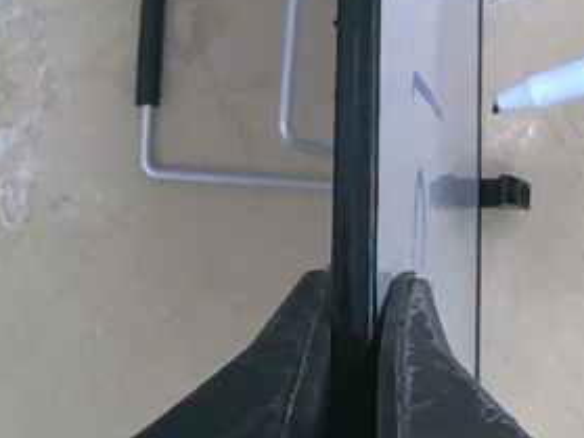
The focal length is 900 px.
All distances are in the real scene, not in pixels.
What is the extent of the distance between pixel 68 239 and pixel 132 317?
0.041 m

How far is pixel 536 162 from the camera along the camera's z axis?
433 mm

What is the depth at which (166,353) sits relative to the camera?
38.8 cm

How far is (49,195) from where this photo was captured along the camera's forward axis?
1.244ft

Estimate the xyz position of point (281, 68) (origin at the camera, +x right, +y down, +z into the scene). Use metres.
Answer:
(-0.004, -0.068, 0.402)

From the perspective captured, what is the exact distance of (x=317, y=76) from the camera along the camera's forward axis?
1.330 ft

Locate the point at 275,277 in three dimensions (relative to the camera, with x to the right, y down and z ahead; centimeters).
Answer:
(-0.6, 2.5, 39.9)

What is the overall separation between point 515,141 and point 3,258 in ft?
0.771

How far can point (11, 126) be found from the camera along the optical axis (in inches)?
14.82

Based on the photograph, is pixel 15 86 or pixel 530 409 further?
pixel 530 409

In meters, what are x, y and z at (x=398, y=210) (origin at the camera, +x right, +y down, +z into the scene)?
(0.016, -0.001, 0.132)

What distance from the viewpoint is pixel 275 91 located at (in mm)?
402

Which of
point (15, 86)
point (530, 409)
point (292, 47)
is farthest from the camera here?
point (530, 409)

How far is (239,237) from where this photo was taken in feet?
1.301

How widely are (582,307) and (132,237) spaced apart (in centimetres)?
21.8

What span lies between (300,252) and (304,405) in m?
0.309

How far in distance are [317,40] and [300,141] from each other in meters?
0.047

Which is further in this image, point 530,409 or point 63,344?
point 530,409

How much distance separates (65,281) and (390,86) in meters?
0.278

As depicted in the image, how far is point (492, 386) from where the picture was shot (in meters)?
0.424

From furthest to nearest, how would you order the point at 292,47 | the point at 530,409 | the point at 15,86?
1. the point at 530,409
2. the point at 292,47
3. the point at 15,86

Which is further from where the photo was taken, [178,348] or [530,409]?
[530,409]

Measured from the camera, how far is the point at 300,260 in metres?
0.402
